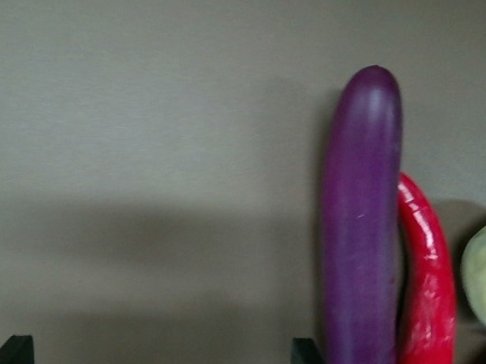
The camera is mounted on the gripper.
If the robot turned its wrist camera as little as possible so that the eggplant located at (x=361, y=170) ended up dead centre, would it turn right or left? Return JSON. Answer: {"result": "right"}
Which way should the gripper drift, right or left, to steer clear of the eggplant located at (x=361, y=170)? Return JSON. Answer: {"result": "left"}
If the gripper shifted slightly left, as seen from its camera, would its distance to the chili pepper located at (x=426, y=336) become larger or smaller? Return JSON. Answer: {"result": "larger"}
